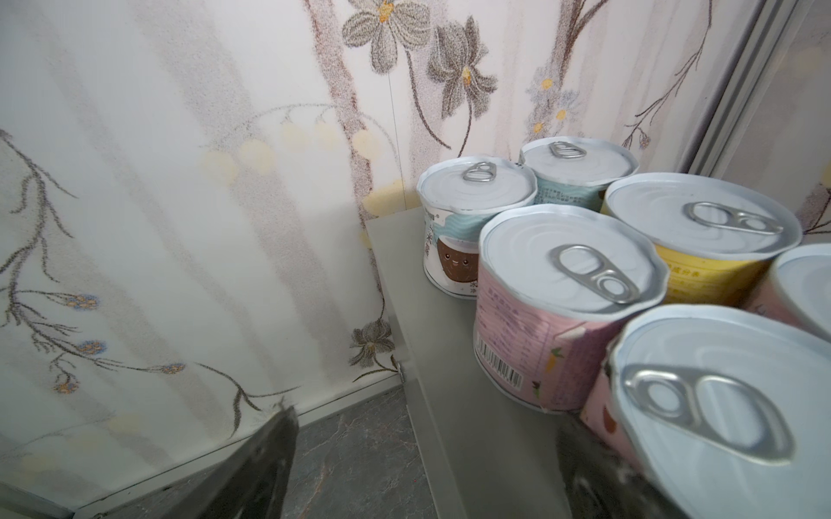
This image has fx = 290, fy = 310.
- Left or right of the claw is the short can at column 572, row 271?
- Right.
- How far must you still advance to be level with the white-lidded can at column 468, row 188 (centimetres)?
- 11.4 cm.
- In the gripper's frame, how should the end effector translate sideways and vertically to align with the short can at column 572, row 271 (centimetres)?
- 6.0 cm to the right and 3.1 cm up.
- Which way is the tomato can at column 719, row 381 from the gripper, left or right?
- Right.
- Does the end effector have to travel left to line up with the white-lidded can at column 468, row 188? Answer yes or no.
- No.
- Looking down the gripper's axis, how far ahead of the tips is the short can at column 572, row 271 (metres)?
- 0.038 m.
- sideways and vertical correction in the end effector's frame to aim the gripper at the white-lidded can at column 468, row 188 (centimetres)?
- 2.9 cm to the right and 4.3 cm up.
